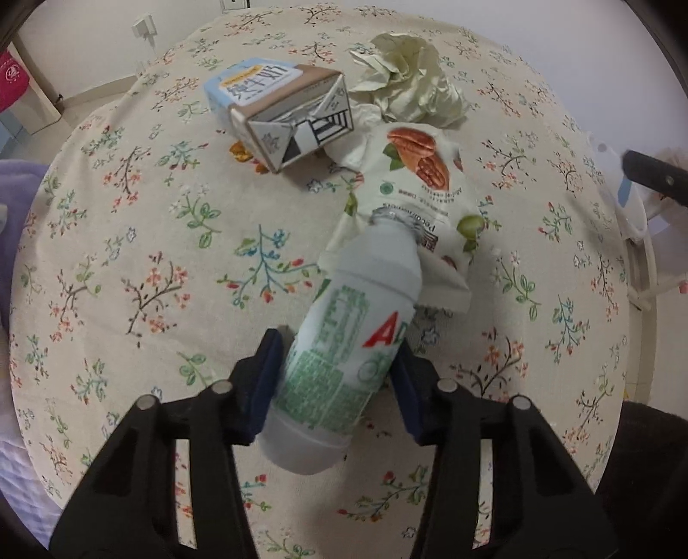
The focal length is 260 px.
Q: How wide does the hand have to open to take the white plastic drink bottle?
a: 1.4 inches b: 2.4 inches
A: a: 1.4 inches
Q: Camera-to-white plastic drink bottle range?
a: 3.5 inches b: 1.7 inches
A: a: 3.5 inches
